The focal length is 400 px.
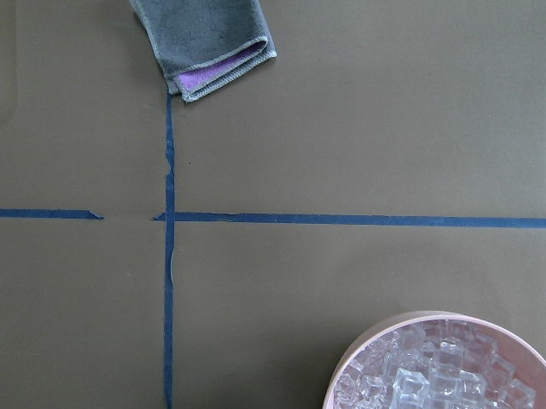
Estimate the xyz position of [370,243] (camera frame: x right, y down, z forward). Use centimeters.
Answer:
(10.1, 4.0, 41.4)

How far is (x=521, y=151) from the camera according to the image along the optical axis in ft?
1.31

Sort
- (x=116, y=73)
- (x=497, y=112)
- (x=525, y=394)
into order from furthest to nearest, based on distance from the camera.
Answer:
(x=116, y=73)
(x=497, y=112)
(x=525, y=394)

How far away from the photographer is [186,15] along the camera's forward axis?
40.9 centimetres

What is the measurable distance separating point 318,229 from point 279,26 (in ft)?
0.70

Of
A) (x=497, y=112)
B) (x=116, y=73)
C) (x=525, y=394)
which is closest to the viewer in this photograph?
(x=525, y=394)

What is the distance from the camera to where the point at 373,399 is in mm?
370

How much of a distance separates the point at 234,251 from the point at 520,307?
11.80 inches

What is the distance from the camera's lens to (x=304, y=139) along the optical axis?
1.361ft

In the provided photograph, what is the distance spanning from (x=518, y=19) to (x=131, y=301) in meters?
0.49

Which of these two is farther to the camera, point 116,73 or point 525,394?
point 116,73

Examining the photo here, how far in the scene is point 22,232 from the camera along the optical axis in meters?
0.44

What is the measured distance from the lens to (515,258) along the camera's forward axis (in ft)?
1.32

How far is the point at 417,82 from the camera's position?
40.3 centimetres

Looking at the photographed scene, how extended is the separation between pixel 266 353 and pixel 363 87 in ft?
0.98

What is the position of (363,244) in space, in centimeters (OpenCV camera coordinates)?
(9.4, 4.1, 41.4)

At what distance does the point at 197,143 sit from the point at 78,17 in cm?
18.7

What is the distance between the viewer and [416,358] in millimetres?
362

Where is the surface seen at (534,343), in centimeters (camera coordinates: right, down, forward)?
(26.7, 14.2, 40.5)

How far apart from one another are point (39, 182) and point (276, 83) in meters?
0.28

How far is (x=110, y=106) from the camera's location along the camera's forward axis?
0.43 m

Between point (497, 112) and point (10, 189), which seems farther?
point (10, 189)

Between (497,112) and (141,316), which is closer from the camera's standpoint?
(497,112)
